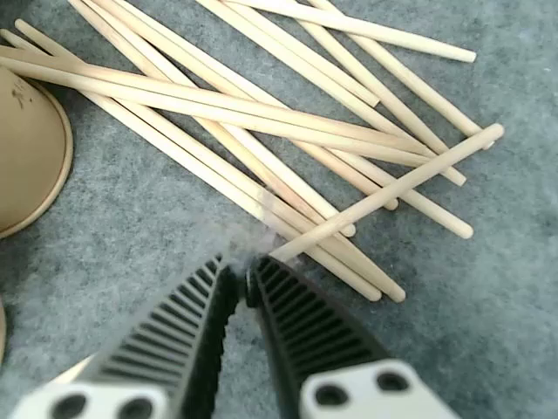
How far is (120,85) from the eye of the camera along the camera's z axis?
0.140 meters

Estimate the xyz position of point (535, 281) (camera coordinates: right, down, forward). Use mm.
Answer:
(101, 29, 152)

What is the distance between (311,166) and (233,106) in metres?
0.039

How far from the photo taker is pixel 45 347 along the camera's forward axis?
14.1 cm

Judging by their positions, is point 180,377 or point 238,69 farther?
point 238,69

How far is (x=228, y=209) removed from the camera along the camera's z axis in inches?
5.84

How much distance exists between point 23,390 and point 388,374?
0.430 feet

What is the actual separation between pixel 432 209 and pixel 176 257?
0.313 feet

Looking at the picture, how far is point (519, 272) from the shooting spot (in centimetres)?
15.3

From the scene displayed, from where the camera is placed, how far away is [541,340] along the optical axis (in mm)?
147

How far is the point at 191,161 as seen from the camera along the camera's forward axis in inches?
5.72

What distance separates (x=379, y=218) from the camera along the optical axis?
0.496ft

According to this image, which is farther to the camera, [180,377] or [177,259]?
[177,259]

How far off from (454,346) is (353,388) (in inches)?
3.74

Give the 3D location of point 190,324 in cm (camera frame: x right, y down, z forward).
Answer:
(-2.0, 2.9, 9.6)

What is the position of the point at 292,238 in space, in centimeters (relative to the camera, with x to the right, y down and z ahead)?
(0.7, 1.2, 14.2)

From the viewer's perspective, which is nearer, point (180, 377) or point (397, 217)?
point (180, 377)

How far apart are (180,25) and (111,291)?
11.2 centimetres

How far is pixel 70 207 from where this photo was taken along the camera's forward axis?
0.148 m

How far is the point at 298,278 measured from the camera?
0.106 metres

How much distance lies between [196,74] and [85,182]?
6.0 cm
